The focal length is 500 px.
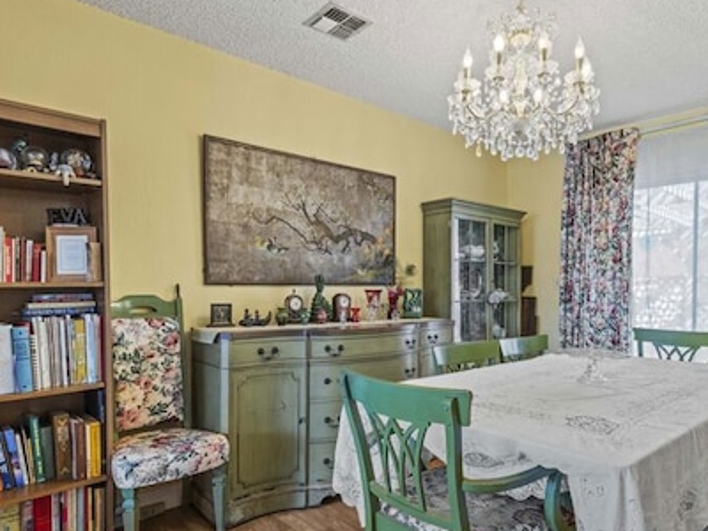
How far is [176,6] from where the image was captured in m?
2.64

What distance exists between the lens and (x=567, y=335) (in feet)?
13.5

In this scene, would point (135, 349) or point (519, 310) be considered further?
point (519, 310)

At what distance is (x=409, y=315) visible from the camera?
3.75 m

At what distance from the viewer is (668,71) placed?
3.02 meters

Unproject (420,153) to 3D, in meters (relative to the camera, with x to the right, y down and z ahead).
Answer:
(0.57, -0.91, 4.15)

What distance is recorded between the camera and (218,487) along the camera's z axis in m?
2.48

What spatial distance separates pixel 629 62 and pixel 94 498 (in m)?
3.66

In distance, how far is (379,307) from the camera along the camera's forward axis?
3.72 m

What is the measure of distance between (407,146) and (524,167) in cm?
133

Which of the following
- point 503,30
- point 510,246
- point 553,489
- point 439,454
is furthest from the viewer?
point 510,246

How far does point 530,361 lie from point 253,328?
1488 millimetres

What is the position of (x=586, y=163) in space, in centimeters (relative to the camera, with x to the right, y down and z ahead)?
(195, -84, 405)

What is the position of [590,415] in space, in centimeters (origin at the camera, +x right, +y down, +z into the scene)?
(78, 50, 156)

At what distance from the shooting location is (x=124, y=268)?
275 cm

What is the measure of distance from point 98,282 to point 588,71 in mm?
2259

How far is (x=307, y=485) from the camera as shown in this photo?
9.11 ft

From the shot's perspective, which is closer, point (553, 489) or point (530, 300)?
point (553, 489)

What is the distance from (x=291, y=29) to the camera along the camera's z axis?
279 cm

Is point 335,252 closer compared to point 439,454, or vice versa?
point 439,454

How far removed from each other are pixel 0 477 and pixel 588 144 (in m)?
4.33

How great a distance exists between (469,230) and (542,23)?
183 cm

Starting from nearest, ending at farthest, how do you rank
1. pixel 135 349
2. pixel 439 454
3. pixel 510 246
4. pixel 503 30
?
pixel 439 454 → pixel 503 30 → pixel 135 349 → pixel 510 246
